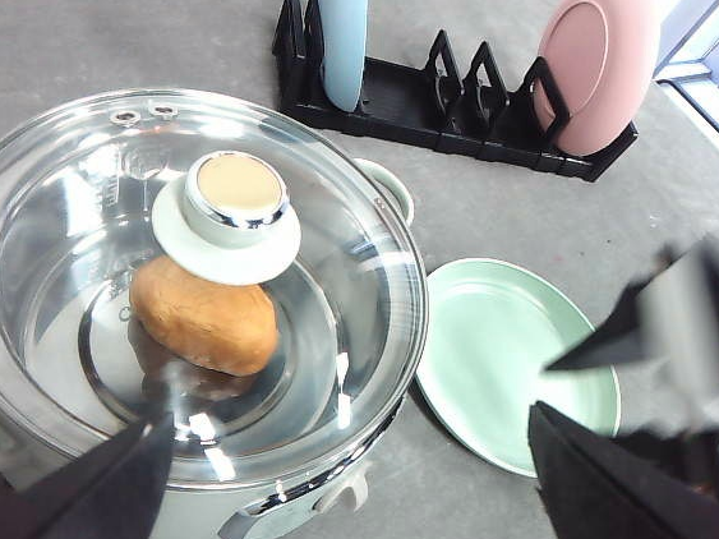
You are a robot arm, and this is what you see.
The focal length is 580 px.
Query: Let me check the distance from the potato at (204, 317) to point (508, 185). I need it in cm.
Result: approx 44.8 cm
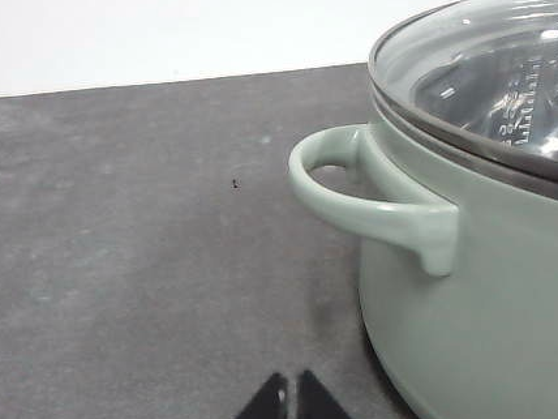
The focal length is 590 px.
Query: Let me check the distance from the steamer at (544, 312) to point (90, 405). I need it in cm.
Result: approx 21.6 cm
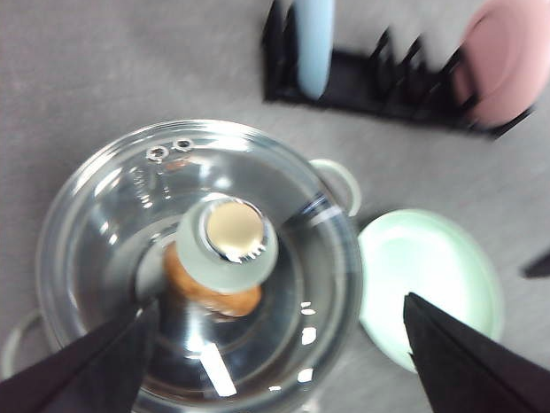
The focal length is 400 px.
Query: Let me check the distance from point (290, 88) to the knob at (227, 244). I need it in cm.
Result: approx 35.9 cm
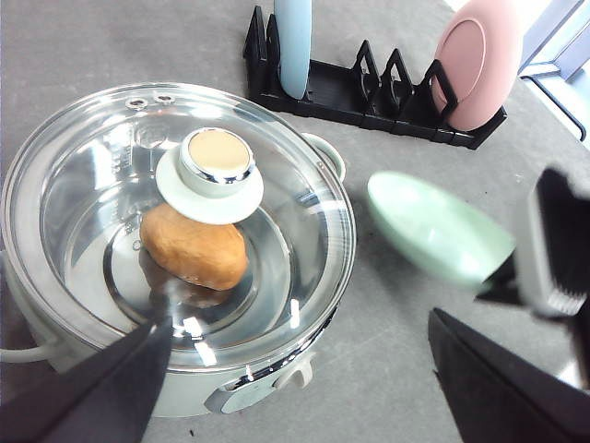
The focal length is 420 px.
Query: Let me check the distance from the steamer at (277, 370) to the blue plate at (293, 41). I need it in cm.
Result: approx 37.8 cm
